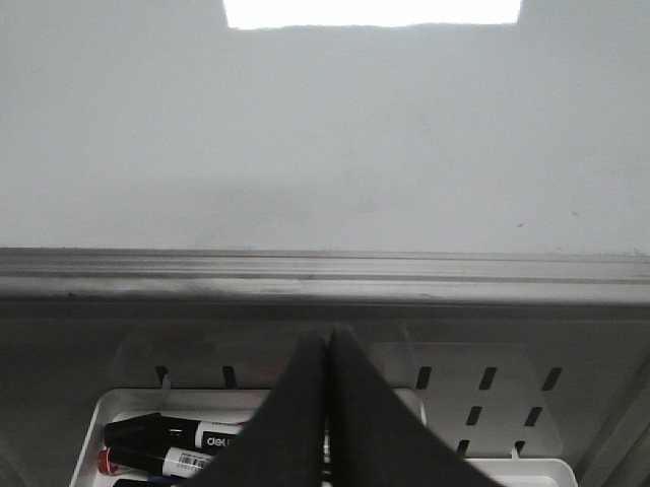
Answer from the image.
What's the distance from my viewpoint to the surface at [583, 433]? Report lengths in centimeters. roughly 34.7 centimeters
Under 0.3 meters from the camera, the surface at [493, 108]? yes
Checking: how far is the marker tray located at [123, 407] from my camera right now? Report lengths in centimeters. roughly 32.2 centimeters
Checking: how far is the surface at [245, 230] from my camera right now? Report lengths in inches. roughly 7.9 inches
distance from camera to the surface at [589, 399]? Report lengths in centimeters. roughly 32.0 centimeters
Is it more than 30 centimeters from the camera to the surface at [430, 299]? no
